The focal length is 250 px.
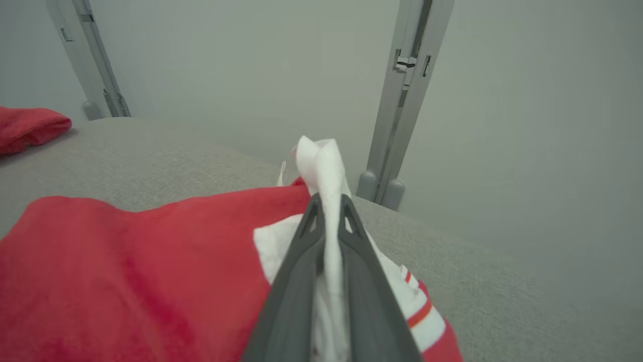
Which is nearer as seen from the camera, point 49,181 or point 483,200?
point 49,181

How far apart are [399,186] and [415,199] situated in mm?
49

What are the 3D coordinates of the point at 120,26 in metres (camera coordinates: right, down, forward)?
(-0.598, -0.455, 0.714)

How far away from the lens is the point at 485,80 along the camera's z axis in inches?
15.82

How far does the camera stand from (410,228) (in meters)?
0.278

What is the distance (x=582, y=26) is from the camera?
0.318 meters

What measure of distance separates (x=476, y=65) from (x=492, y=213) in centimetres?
29.5

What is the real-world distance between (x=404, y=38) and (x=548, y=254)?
0.512 m

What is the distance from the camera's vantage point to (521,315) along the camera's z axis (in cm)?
19.9

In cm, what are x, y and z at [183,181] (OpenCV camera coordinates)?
(-16.2, 0.2, 29.2)

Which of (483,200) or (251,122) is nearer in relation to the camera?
(483,200)

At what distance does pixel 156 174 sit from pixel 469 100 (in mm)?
492

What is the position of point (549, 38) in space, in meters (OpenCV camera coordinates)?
(0.329, -0.202, 0.341)

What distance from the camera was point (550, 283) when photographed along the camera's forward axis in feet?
0.776

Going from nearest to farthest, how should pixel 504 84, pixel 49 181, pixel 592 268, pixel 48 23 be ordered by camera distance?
pixel 49 181
pixel 504 84
pixel 592 268
pixel 48 23

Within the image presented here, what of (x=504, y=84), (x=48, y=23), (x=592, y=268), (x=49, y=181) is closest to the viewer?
(x=49, y=181)

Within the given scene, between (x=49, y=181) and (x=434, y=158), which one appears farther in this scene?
(x=434, y=158)

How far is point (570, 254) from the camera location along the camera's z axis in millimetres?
471

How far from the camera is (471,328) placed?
18.5 cm

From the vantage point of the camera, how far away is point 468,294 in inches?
8.28

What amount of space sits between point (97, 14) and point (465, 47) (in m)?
1.029

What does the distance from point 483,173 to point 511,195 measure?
69 millimetres

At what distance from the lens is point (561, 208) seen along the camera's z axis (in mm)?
440
